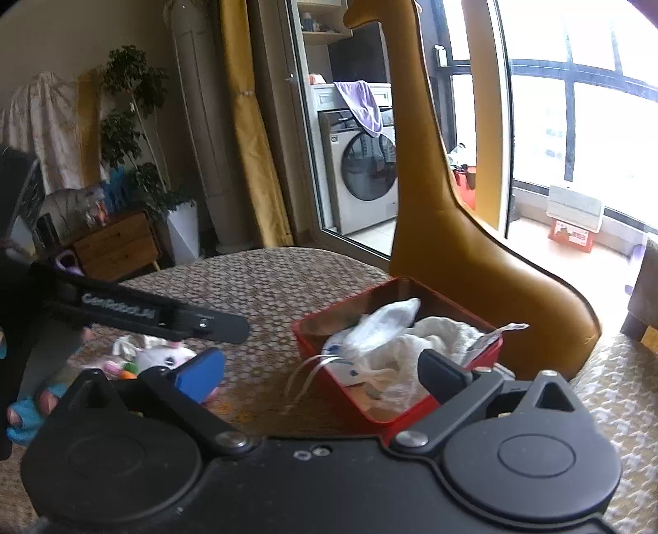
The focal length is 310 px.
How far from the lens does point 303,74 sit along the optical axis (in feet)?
4.259

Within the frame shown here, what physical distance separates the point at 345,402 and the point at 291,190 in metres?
1.514

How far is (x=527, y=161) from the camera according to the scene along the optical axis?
1756 mm

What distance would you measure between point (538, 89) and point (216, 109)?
2094 mm

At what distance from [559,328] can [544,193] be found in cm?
184.2

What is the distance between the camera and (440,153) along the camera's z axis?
654 mm

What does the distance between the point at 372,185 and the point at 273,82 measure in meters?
0.904

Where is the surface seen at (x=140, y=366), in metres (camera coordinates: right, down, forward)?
(-0.199, 0.093, 0.281)

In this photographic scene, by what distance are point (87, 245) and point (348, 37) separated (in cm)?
226.5

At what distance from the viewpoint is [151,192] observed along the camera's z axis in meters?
1.585

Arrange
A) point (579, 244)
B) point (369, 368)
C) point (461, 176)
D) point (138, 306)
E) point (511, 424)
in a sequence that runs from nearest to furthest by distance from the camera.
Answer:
point (511, 424), point (138, 306), point (369, 368), point (579, 244), point (461, 176)

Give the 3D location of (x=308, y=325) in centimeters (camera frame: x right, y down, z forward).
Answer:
(-1.7, 5.3, 36.4)

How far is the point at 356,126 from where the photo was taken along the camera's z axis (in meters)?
1.658

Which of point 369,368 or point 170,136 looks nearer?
point 369,368

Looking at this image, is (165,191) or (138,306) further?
(165,191)

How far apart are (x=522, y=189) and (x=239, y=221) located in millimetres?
2012

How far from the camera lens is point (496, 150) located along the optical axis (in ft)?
2.250

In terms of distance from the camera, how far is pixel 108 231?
4.658 feet

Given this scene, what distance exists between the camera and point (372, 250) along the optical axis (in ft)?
4.698

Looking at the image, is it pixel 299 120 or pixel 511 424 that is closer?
pixel 511 424

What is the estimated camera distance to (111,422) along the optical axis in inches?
2.26

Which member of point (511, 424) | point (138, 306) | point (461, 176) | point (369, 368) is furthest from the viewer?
point (461, 176)

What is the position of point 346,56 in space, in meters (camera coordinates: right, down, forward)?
(0.177, -1.690, 1.854)
